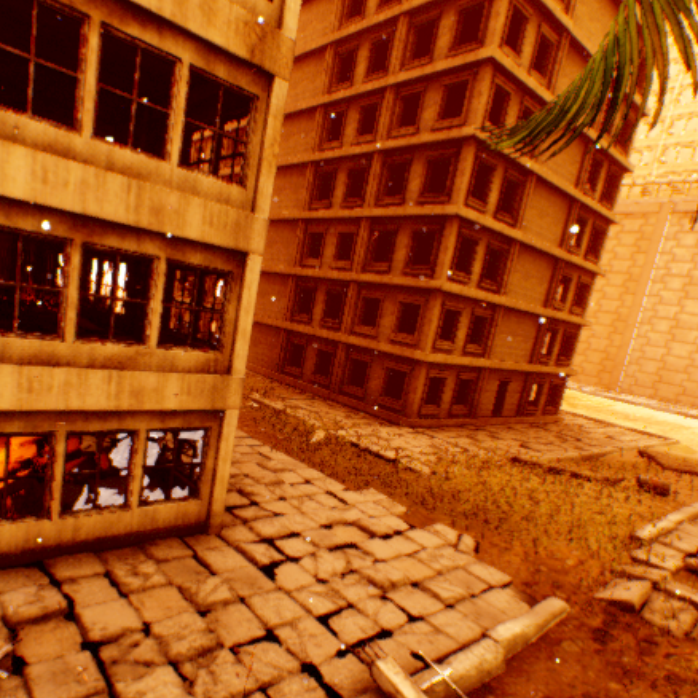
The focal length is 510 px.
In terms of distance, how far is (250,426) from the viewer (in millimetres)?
18938

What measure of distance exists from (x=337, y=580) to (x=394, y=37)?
1015 inches

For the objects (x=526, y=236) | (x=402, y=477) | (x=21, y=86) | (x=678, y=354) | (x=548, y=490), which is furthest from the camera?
(x=678, y=354)

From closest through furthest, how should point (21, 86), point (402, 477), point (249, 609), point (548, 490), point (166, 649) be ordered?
1. point (166, 649)
2. point (249, 609)
3. point (21, 86)
4. point (548, 490)
5. point (402, 477)

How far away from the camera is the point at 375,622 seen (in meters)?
8.12

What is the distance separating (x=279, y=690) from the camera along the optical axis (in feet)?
20.1

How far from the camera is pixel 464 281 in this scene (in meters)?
24.4

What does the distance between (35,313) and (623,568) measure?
17265mm

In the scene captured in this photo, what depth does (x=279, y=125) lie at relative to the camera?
31.4ft

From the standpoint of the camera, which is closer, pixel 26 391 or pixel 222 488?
pixel 26 391

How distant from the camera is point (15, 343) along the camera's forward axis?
23.0 feet

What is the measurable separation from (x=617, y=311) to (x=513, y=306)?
3457 cm

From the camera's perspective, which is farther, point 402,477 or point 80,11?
point 402,477

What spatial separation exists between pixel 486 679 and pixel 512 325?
22.6 m

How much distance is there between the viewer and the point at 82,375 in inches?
301

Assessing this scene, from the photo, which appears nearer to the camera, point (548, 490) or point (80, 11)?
point (80, 11)

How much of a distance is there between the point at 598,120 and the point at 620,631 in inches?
1077

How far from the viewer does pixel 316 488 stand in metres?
13.9

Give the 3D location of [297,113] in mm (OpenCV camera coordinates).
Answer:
(-3246, -13368, 31025)

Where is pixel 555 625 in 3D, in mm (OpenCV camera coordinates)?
(3756, 5151, 9444)

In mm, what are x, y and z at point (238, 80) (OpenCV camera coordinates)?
(-1935, -4460, 8970)

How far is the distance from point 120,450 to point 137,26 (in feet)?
31.5

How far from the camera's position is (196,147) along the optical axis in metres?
39.6
